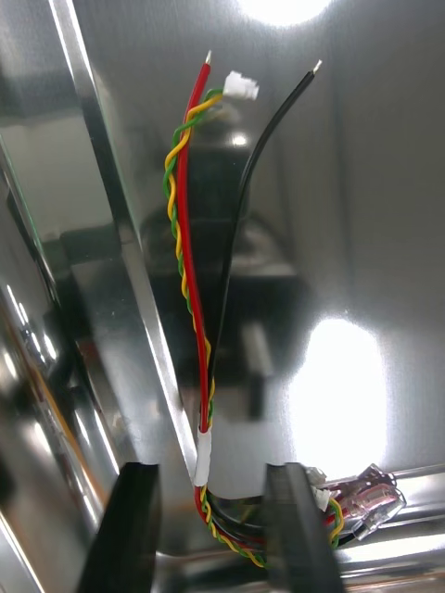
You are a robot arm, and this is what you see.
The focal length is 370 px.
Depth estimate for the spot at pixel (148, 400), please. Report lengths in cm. 11.7 cm
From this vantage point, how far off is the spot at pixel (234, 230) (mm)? 98 mm
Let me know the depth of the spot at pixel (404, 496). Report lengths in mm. 130 mm
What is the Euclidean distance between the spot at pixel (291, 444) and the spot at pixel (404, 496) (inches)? 1.9 in
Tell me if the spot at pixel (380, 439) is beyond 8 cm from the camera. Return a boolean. true
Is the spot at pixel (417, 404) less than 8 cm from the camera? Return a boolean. false
